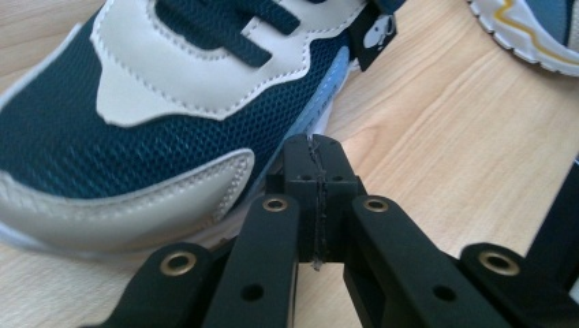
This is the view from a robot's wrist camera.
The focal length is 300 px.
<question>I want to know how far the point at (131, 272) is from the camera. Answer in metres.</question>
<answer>The point at (131, 272) has a depth from the camera of 0.106 metres.</answer>
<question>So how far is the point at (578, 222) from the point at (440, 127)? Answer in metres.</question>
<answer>The point at (440, 127) lies at a distance from the point at (578, 222) of about 0.105 metres.</answer>
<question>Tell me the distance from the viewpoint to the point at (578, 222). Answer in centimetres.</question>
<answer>The range from the camera to the point at (578, 222) is 18.1 centimetres.</answer>
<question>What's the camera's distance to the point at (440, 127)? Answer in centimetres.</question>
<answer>The point at (440, 127) has a depth from the camera of 17.4 centimetres.</answer>
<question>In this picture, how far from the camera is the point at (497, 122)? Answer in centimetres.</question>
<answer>The distance from the camera to the point at (497, 122) is 18.9 centimetres.</answer>
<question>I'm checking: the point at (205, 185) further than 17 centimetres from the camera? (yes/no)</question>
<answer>No.</answer>
